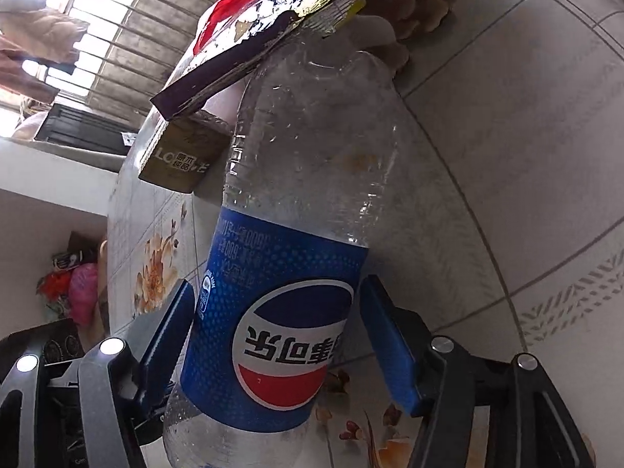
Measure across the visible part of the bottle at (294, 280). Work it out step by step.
Real size ≈ 5.3 cm
Edges: (208, 260), (354, 295)
Size in pixels = sqrt((354 - 208)^2 + (295 - 260)^2) = 150 px
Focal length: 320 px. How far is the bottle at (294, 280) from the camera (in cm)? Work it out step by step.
Depth = focal length * real size / size in pixels = 320 * 5.3 / 150 = 11.3 cm
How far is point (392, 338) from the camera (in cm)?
8.0
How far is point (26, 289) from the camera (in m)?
1.233
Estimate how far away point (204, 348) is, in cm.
9.9
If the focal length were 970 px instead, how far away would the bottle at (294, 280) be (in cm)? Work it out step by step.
Depth = focal length * real size / size in pixels = 970 * 5.3 / 150 = 34.3 cm
